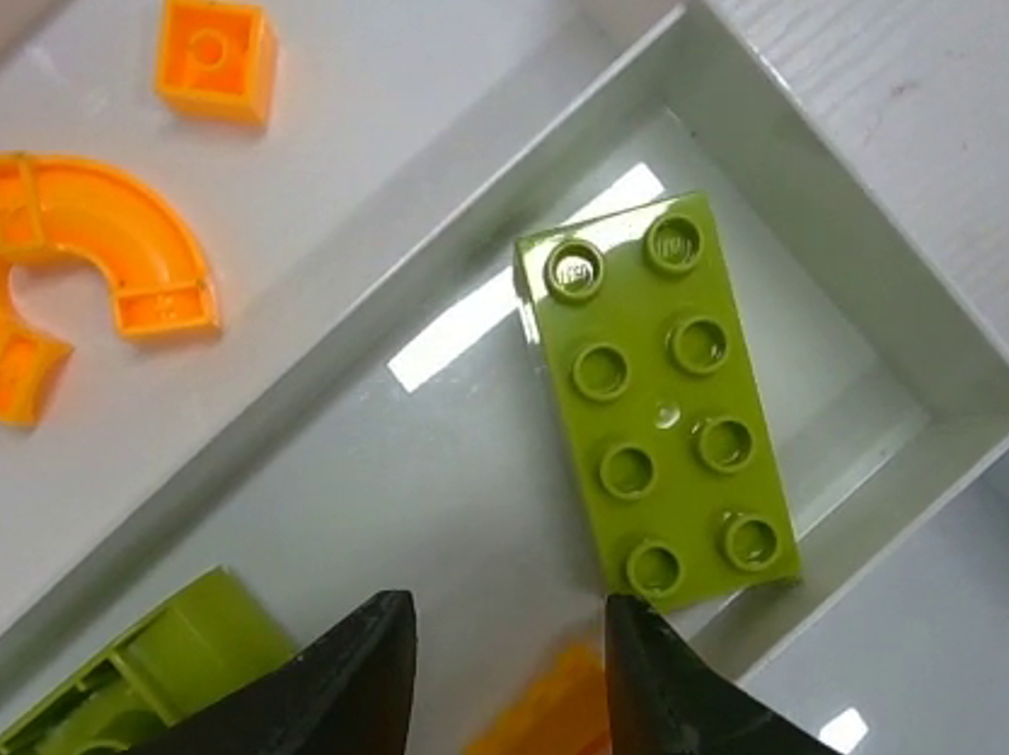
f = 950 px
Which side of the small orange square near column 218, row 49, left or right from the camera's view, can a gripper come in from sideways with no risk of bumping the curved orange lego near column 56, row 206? Right
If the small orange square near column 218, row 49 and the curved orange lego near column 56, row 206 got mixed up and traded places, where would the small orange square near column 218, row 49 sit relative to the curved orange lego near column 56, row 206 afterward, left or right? Left
